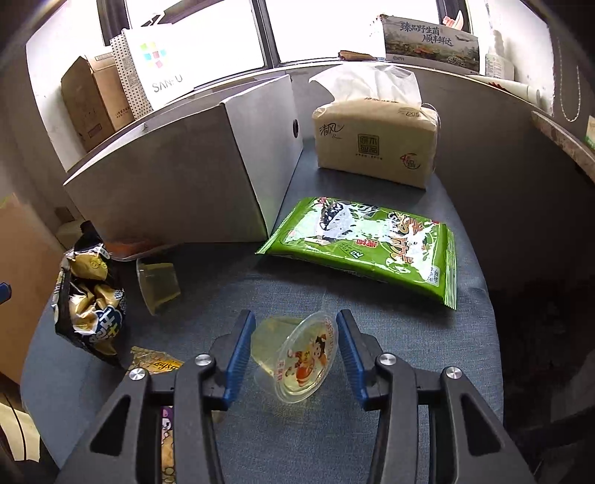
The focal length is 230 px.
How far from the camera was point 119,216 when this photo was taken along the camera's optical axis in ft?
0.673

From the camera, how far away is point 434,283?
123 millimetres

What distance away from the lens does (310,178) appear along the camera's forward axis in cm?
25.5

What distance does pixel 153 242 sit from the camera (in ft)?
0.743

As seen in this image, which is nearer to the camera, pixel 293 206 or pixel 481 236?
pixel 293 206

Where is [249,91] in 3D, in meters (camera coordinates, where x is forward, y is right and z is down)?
(0.135, -0.033, -0.123)

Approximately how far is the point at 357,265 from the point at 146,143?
17.9cm

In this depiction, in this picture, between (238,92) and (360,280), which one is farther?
(238,92)

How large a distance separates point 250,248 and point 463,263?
0.180 m

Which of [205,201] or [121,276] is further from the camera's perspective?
[121,276]

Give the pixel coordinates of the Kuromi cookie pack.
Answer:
[167,439]

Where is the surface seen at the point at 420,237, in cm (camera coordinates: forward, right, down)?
(15.0, 9.4, -1.5)

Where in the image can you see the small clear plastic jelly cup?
(298, 357)

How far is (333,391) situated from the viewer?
111 mm

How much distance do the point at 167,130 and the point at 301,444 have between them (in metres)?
0.212

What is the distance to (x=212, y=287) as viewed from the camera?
17.5cm

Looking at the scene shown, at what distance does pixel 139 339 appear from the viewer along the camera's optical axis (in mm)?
151

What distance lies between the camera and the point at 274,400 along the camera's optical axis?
4.43 inches

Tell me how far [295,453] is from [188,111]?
432mm
